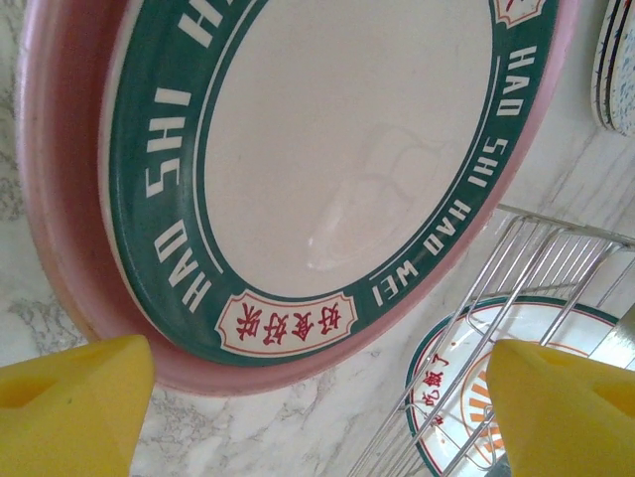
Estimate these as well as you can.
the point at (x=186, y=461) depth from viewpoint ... 22.0cm
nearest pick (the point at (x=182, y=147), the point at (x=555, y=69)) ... The point at (x=182, y=147)
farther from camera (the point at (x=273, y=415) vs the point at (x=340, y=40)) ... The point at (x=273, y=415)
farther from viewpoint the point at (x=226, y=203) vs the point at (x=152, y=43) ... The point at (x=226, y=203)
